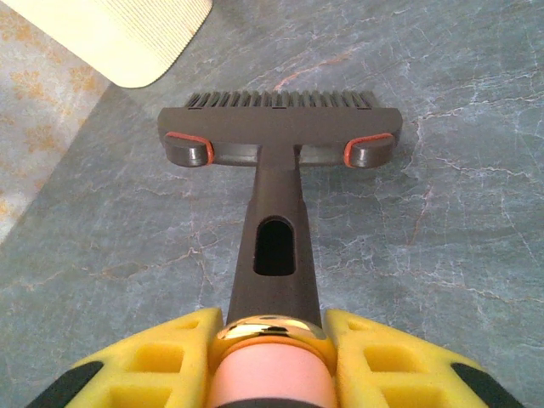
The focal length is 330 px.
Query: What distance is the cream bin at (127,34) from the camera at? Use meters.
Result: Depth: 0.460 meters.
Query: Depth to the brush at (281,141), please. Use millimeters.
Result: 168 millimeters, roughly.
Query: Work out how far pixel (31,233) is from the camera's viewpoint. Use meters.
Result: Pixel (31,233) sits about 0.504 meters away.
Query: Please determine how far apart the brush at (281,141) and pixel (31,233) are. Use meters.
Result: I get 0.512 meters.
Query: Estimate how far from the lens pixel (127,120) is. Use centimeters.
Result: Its depth is about 51.0 centimeters.
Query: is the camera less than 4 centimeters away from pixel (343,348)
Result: nope
